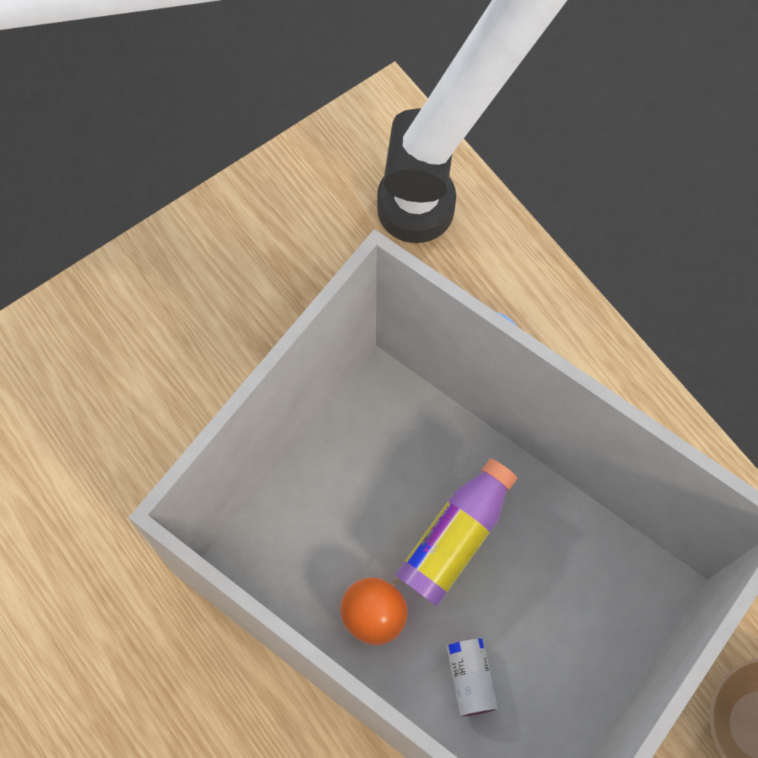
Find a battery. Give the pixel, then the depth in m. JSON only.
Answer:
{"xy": [471, 677], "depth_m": 1.017}

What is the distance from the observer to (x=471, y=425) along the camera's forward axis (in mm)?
1130

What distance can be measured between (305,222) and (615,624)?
0.497 meters

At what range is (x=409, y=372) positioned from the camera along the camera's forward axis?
3.768 feet

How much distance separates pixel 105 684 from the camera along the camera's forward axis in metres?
1.048

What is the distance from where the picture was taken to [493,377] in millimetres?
1022

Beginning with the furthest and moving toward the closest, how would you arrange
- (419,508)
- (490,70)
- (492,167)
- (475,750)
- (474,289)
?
1. (492,167)
2. (474,289)
3. (419,508)
4. (475,750)
5. (490,70)

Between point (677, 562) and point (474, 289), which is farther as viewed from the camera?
point (474, 289)

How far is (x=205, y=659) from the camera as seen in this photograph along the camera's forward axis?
3.465 ft

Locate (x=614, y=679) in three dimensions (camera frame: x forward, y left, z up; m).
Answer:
(1.049, -0.208, -0.266)

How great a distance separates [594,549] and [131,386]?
46.6 cm

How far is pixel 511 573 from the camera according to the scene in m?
1.081

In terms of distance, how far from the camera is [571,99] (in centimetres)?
235.0

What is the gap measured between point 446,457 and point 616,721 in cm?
28.0

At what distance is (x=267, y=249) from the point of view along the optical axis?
1.197m

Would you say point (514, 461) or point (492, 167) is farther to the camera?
point (492, 167)

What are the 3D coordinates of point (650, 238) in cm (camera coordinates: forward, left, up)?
(224.5, -51.4, 26.6)

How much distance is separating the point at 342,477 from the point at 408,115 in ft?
1.122
